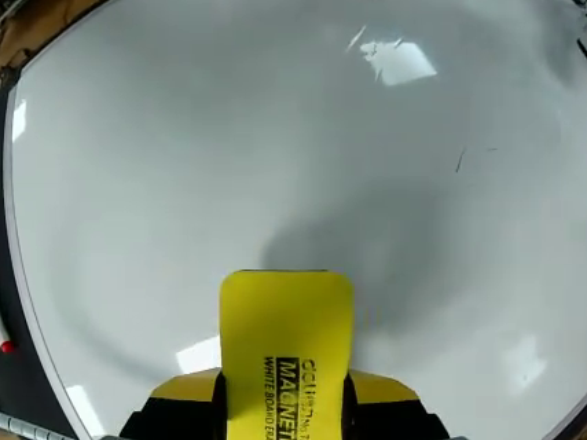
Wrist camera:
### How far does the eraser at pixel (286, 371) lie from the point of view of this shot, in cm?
Roughly 8.8 cm.

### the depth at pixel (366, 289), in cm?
Around 15.2 cm.

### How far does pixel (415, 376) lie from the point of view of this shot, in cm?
14.3 cm.

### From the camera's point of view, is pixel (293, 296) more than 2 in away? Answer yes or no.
yes

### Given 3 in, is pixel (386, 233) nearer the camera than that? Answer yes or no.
no

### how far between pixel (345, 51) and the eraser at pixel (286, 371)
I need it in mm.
Around 194 mm, point to point.

